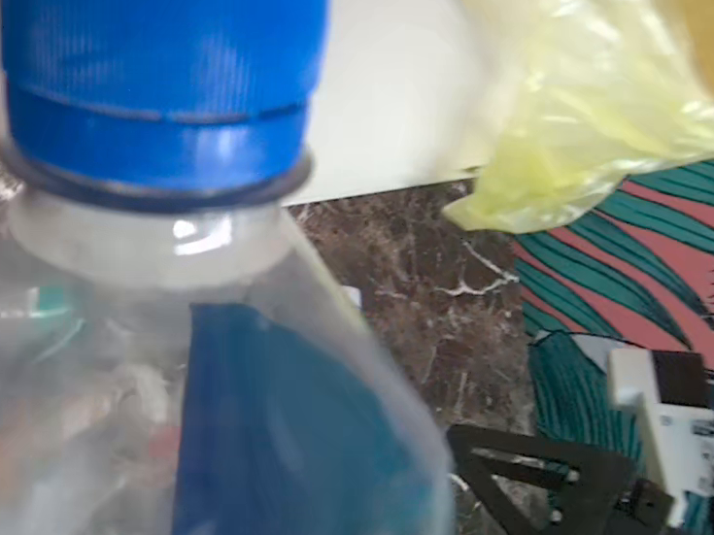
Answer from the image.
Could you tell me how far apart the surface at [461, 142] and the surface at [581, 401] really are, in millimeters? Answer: 692
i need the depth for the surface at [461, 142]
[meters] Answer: 0.230
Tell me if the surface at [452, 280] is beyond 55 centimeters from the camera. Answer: Yes
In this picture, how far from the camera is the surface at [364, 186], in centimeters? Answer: 28.1
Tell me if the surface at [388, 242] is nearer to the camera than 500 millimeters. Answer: No
